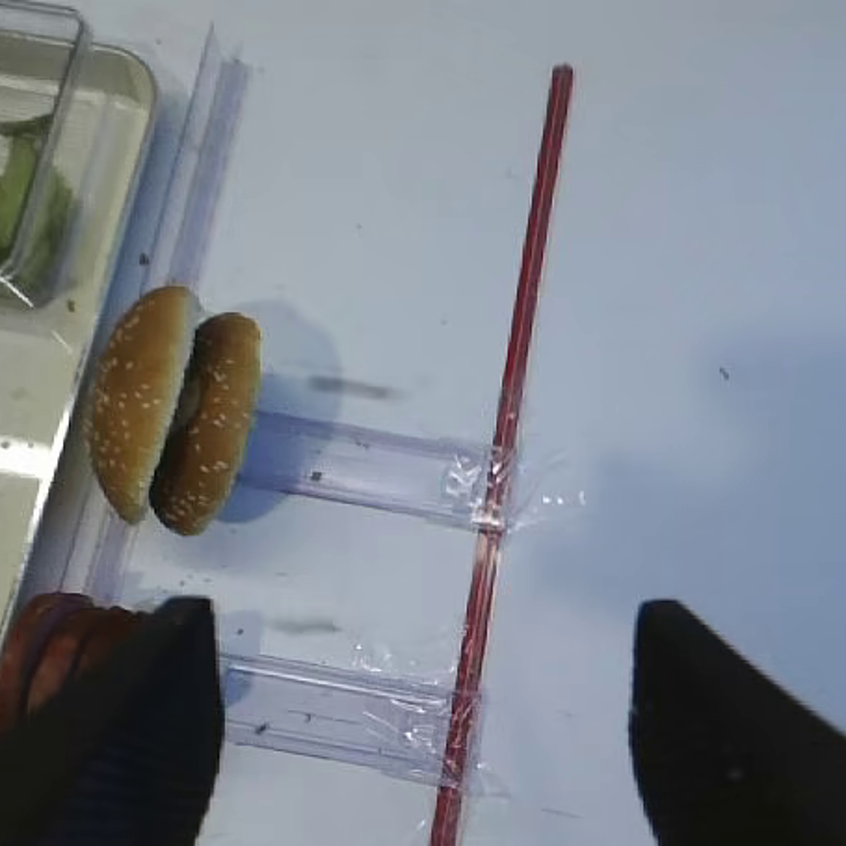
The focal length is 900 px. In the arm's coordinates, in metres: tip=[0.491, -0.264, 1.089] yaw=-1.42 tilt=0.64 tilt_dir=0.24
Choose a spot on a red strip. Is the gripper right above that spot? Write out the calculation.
Red strip: pixel (445, 832)
Where the gripper would land: (463, 664)
Offset right in the picture ≈ -0.008 m
Offset up in the picture ≈ -0.067 m
Picture right, in the arm's axes = (cos(yaw), sin(yaw)) = (cos(-1.42), sin(-1.42)) = (0.150, -0.989)
Picture up, in the arm's axes = (-sin(yaw), cos(yaw)) = (0.989, 0.150)
Move = offset right · picture right + offset up · picture up = -0.008 · (0.150, -0.989) + (-0.067) · (0.989, 0.150) = (-0.067, -0.002) m
New position = tip + move = (0.491, -0.264) + (-0.067, -0.002) = (0.424, -0.266) m
Distance to move = √((-0.067)² + (-0.002)²) = 0.067 m
Lined up (within 0.02 m)? 0.067 ≥ 0.02, so no
